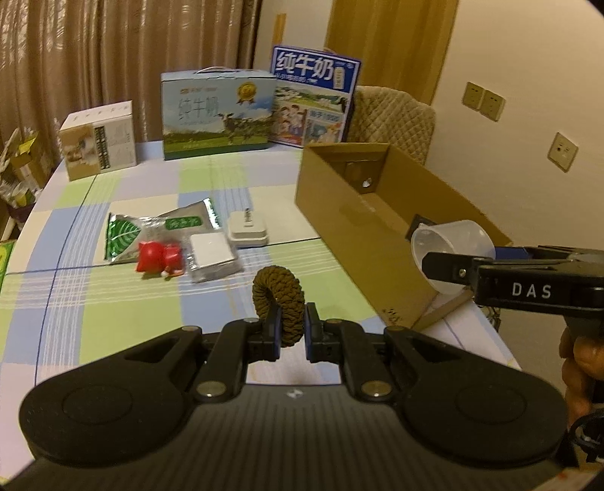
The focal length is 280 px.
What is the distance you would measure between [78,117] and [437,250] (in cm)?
73.8

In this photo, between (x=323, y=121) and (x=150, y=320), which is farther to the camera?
(x=323, y=121)

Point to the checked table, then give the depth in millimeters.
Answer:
[113,302], 325 millimeters

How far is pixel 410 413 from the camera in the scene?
0.05 metres

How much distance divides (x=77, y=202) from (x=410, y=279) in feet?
2.01

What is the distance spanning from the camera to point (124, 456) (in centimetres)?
3.3

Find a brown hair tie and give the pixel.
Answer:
(278, 298)

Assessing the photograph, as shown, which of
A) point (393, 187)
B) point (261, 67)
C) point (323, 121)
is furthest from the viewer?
point (261, 67)

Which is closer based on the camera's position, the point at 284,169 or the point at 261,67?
the point at 284,169

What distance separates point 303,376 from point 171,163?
1.800ft

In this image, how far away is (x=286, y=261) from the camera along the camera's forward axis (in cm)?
43.9

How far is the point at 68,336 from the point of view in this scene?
10.46 inches

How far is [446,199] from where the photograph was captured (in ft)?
1.52

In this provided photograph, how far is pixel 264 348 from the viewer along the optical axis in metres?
0.10

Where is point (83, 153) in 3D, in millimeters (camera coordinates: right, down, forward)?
(-473, -198, 476)

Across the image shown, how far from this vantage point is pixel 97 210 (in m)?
0.45

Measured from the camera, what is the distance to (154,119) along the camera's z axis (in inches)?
50.90

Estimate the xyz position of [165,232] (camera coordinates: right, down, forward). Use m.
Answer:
(-0.198, -0.015, 0.395)

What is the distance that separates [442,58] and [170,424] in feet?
3.93
